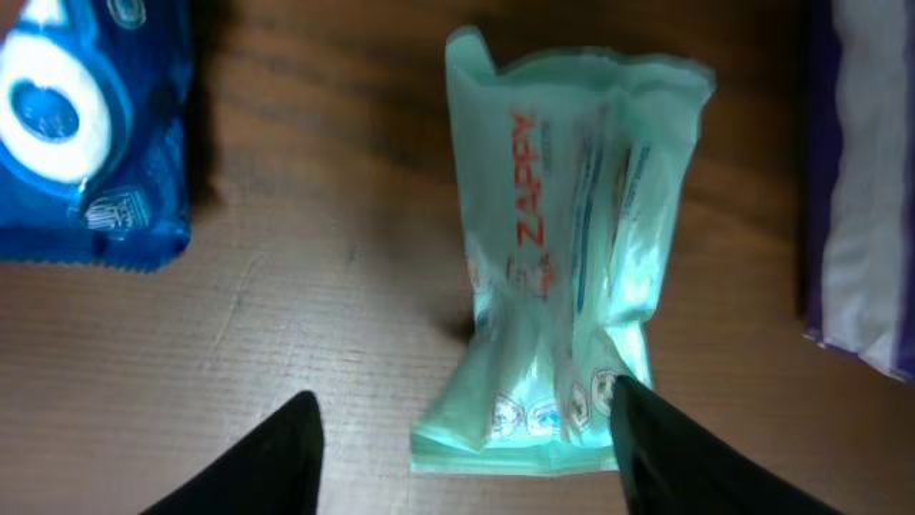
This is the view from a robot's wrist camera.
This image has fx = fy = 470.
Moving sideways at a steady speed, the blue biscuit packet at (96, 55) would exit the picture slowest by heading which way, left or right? right
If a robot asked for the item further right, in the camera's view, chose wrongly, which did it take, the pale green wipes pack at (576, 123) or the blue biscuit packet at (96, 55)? the blue biscuit packet
